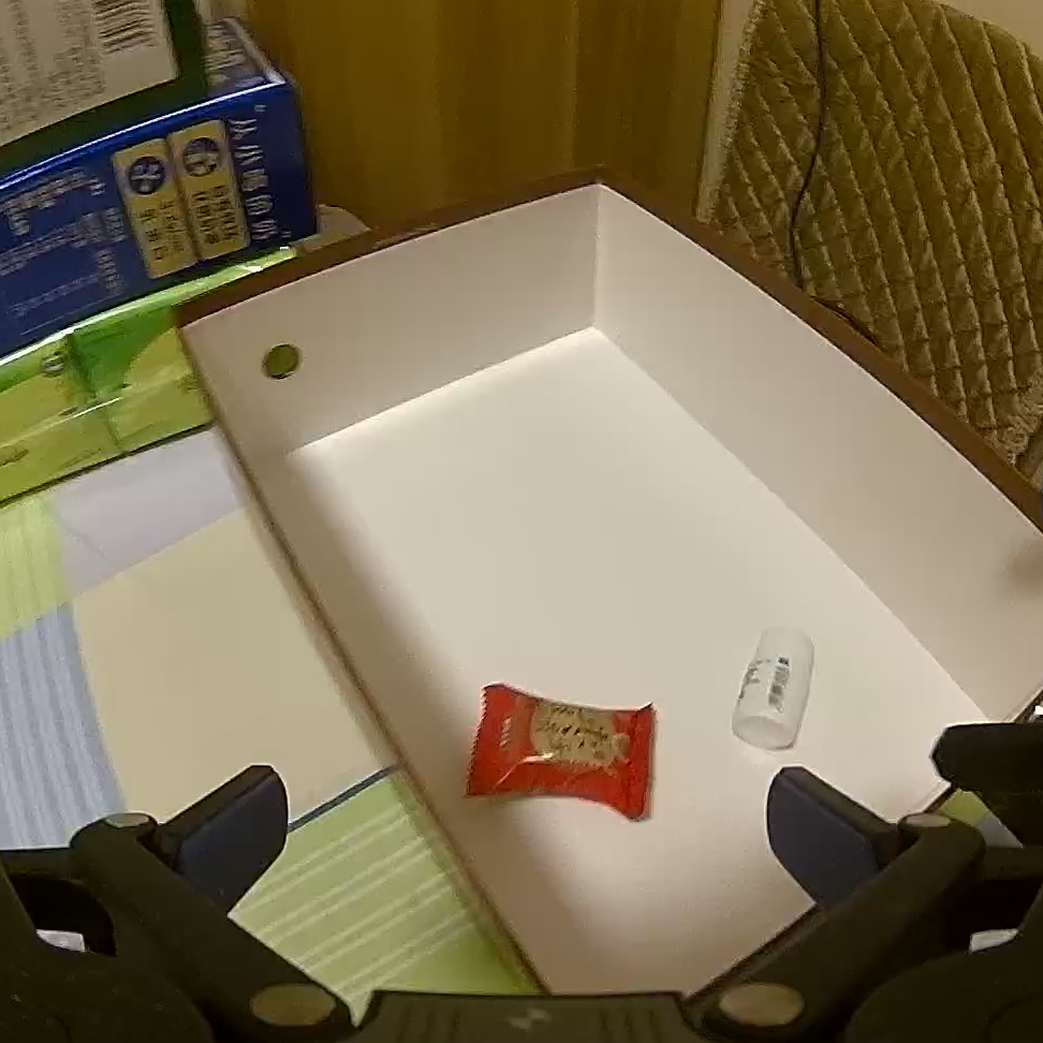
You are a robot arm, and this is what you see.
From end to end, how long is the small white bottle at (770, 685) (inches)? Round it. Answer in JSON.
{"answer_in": 2}
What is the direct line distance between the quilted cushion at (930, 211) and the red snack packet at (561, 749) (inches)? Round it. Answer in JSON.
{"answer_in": 23}
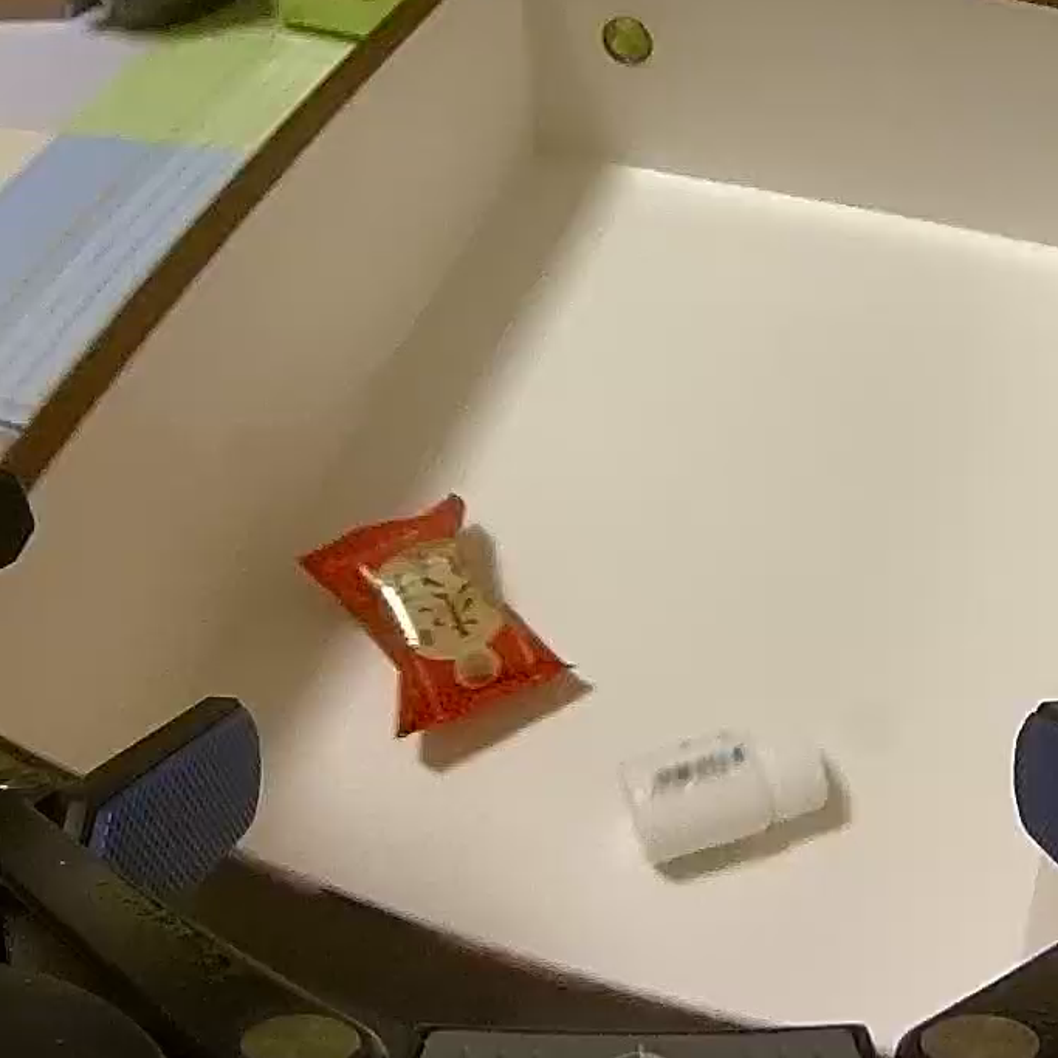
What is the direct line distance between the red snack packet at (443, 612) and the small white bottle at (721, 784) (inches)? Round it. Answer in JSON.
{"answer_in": 4}
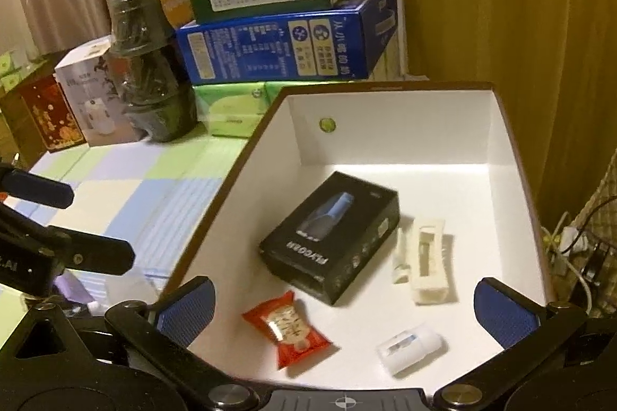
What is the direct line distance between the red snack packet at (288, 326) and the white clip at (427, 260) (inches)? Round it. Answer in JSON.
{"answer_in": 5}
